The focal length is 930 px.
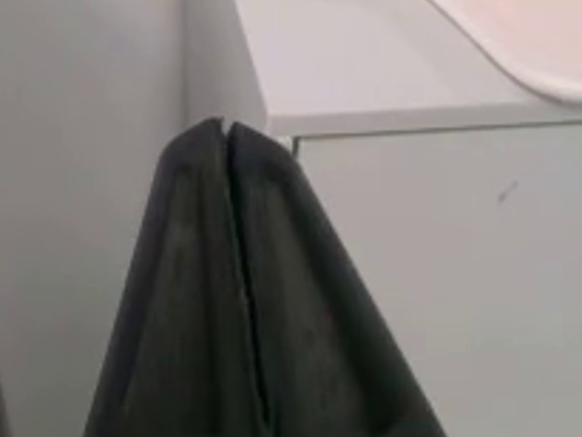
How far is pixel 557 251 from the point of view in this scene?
1.312ft

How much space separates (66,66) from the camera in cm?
58.6

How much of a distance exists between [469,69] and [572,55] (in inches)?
1.39

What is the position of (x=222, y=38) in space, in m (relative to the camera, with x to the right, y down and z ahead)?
(-0.032, -0.083, 0.429)

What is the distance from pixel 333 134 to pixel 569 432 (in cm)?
23.5

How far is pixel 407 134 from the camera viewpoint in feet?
1.130

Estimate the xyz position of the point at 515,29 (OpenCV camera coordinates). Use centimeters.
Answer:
(8.3, -7.1, 36.5)

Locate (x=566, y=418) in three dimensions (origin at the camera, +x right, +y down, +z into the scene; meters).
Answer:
(0.131, 0.097, 0.479)

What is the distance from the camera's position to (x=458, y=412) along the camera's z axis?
46.5cm

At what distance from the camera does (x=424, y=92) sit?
1.136 feet

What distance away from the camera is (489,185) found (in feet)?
1.211

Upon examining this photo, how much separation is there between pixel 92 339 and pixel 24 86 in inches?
9.92

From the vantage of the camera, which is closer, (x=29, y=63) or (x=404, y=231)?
(x=404, y=231)

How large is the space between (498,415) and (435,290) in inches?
3.92

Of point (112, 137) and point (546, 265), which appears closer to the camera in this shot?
point (546, 265)

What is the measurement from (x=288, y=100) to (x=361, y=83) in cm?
2.9

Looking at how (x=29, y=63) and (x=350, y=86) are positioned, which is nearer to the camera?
(x=350, y=86)

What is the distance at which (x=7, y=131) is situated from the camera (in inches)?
24.01

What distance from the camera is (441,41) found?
370 mm

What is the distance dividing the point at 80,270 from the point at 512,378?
0.366m

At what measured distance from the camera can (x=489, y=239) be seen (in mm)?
389
